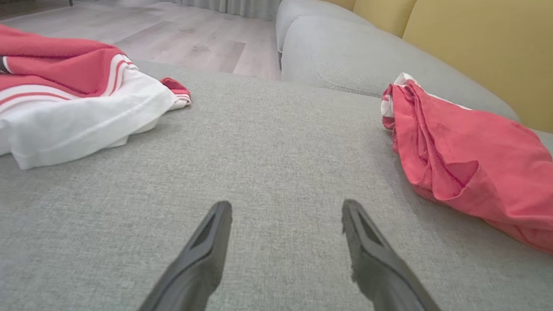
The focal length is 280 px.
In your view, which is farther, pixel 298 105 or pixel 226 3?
pixel 226 3

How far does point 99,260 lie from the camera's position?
14.5 cm

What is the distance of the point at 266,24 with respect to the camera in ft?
10.567

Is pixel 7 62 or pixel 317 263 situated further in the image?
pixel 7 62

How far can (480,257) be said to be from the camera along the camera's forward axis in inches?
7.13

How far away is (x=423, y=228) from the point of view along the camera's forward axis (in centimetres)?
19.4

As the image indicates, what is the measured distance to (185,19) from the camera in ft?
8.873

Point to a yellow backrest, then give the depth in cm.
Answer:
[522,30], 79.3 cm

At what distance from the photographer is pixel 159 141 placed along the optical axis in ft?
0.763

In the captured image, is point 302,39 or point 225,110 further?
point 302,39

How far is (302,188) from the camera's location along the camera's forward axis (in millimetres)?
210

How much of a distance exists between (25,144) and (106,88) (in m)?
0.094

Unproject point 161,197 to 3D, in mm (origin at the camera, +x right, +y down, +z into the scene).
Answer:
(-75, 28, 183)

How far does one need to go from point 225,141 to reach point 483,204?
199mm

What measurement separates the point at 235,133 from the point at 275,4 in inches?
141.23

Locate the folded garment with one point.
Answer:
(482, 168)

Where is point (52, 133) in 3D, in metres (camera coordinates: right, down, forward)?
(-0.142, -0.014, 0.183)

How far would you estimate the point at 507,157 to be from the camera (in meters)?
0.216

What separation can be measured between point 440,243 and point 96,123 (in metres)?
0.256
